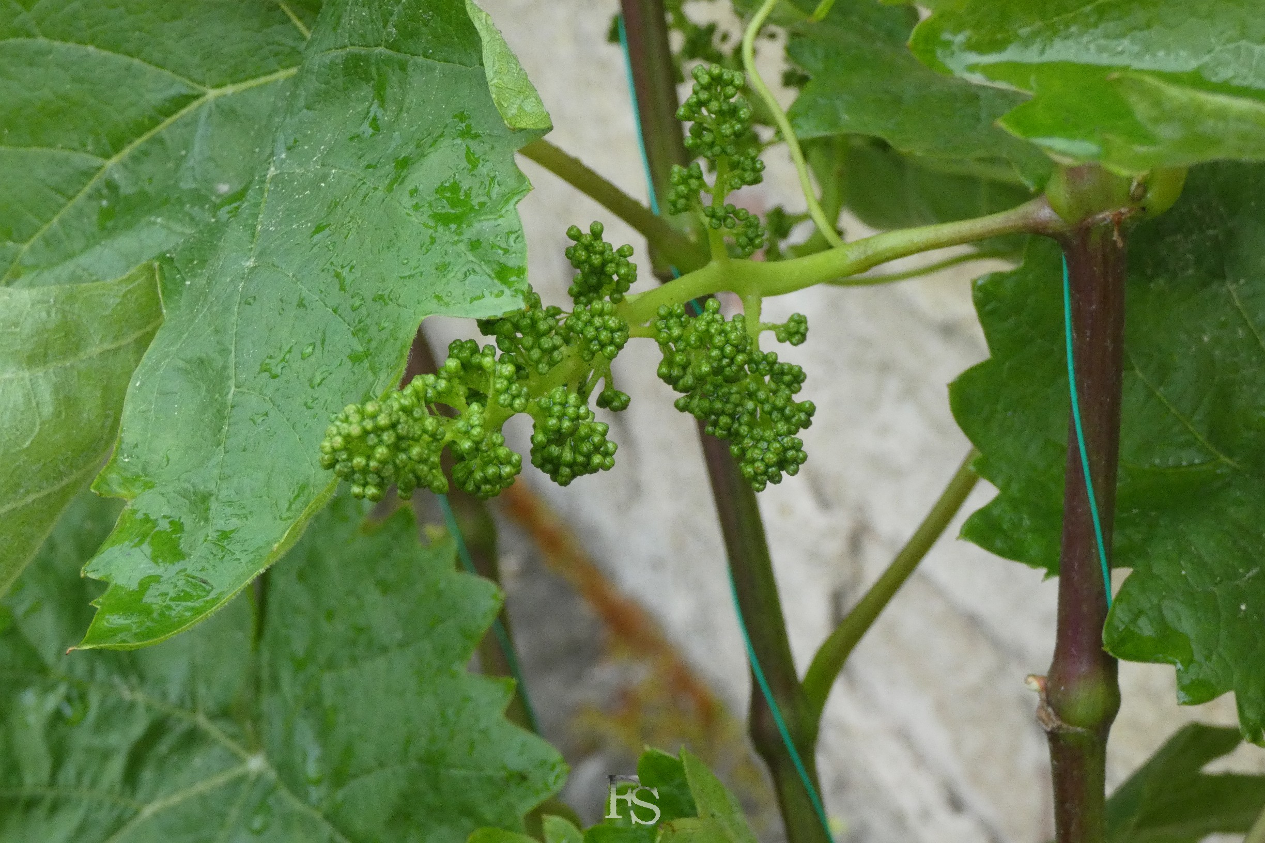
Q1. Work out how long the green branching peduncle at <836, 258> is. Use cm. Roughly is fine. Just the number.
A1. 7

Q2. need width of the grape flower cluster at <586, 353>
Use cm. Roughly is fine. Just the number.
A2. 5

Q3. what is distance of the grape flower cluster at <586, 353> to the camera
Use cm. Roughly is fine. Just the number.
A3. 25

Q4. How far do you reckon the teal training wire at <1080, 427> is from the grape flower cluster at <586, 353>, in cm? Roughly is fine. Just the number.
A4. 8

